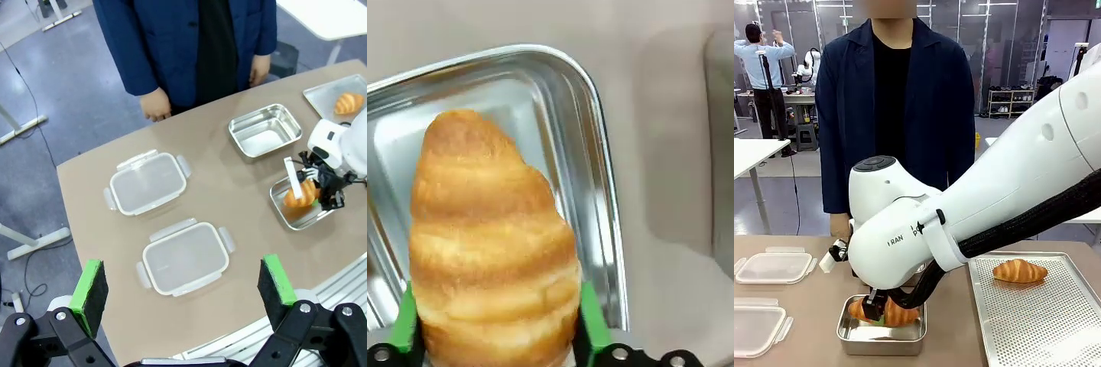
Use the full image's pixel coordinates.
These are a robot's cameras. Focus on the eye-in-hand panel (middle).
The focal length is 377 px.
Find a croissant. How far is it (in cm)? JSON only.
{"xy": [490, 259], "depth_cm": 11.0}
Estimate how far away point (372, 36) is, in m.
0.172
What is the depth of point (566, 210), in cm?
20.8
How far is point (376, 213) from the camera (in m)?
0.199
